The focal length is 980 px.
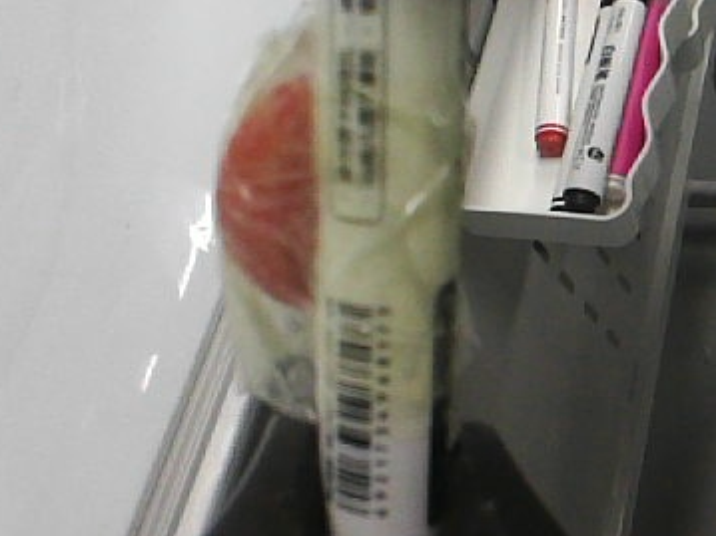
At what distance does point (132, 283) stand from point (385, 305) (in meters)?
0.175

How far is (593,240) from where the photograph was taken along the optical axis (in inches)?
16.10

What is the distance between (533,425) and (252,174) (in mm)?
473

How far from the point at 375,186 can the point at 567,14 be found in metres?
0.418

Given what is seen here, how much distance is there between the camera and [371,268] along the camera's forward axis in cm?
8.4

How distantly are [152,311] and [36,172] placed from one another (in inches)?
1.79

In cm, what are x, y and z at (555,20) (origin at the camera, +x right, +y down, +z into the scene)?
(9.6, -12.0, 46.9)

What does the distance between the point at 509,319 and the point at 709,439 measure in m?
0.640

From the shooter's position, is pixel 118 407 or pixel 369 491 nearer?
pixel 369 491

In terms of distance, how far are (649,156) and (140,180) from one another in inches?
9.29

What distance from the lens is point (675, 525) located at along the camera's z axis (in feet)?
3.389

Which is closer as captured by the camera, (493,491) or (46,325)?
(493,491)

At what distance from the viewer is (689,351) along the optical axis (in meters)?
1.112

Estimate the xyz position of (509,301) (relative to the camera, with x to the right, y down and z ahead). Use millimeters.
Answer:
(79, 18, 509)

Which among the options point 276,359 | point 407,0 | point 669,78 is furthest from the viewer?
point 669,78

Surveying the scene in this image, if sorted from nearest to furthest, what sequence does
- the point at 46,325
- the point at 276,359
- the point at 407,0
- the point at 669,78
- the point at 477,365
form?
the point at 407,0 → the point at 276,359 → the point at 46,325 → the point at 669,78 → the point at 477,365

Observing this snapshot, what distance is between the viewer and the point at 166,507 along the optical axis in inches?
9.48

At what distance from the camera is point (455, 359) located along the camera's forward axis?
3.62 inches

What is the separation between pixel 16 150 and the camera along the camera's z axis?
24.9 cm

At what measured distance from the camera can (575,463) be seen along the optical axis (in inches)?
23.41

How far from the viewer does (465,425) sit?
11.3 cm

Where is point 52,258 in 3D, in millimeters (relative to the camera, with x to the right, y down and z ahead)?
(-75, -3, 246)
